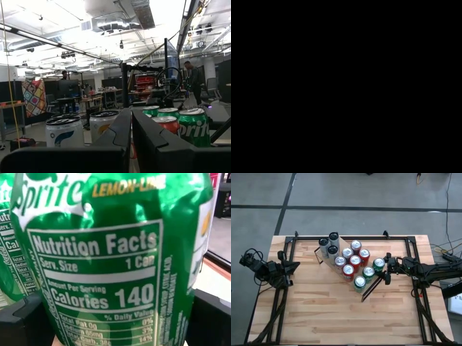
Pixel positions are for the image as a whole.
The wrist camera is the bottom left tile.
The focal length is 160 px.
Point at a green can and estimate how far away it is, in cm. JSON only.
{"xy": [110, 256], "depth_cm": 4.7}
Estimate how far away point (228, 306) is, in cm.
6.8
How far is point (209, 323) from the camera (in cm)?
6.9
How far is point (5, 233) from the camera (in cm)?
11.1
